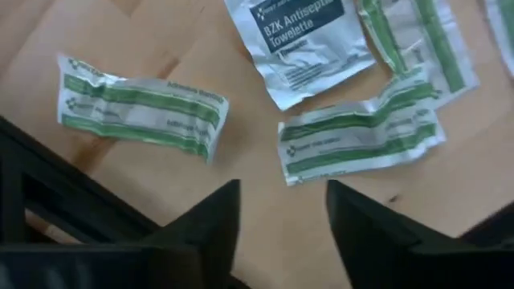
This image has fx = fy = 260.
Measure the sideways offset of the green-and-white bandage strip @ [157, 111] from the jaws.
6 cm left
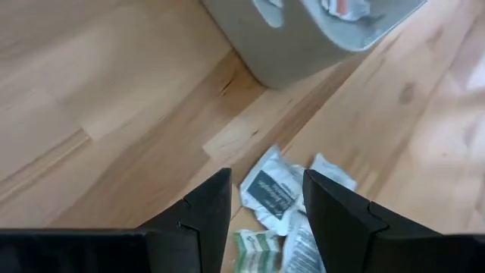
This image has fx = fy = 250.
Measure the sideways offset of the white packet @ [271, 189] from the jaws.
1 cm right
